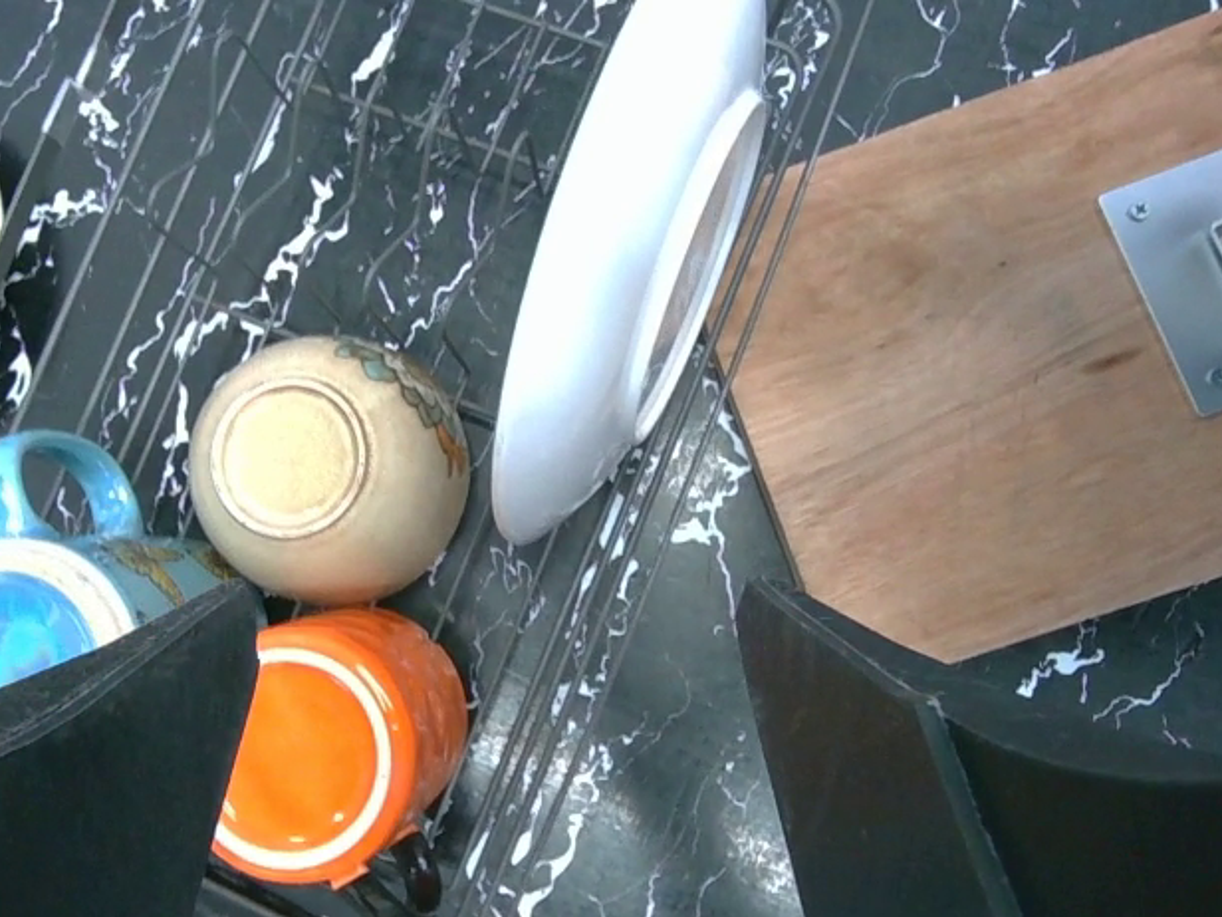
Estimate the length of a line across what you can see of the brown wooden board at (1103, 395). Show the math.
Real span ≈ 21.9 cm
Opposite edges: (1006, 90), (1166, 592)
Span in pixels = sqrt((1166 - 1006)^2 + (592 - 90)^2) = 527 px
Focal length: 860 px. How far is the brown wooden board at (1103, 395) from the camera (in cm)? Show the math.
Depth = focal length * real span / span in pixels = 860 * 21.9 / 527 = 35.7 cm
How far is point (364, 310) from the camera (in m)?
0.40
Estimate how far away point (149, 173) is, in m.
0.42
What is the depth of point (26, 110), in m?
0.43
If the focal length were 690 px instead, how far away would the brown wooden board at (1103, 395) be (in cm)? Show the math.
Depth = focal length * real span / span in pixels = 690 * 21.9 / 527 = 28.7 cm
